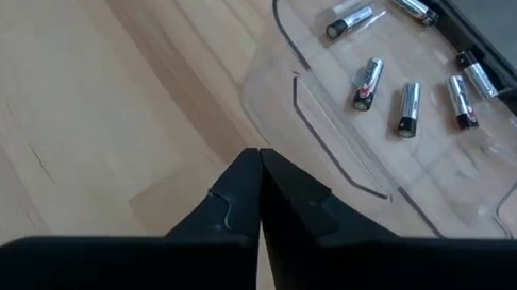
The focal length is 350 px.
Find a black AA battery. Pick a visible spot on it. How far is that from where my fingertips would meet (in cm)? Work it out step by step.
Where the fingertips would meet: at (256, 159), depth ~ 10.9 cm
Black AA battery: at (467, 120), depth ~ 30.2 cm
Ahead = object depth - fingertip depth = 30.2 - 10.9 = 19.3 cm
Right of the fingertips ~ 20.5 cm
Down from the fingertips ~ -0.1 cm
Distance = sqrt(ahead**2 + right**2 + down**2) = sqrt(19.3**2 + 20.5**2 + (-0.1)**2) = 28.2 cm
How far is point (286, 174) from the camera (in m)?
0.082
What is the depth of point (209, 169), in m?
0.245
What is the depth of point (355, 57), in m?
0.314
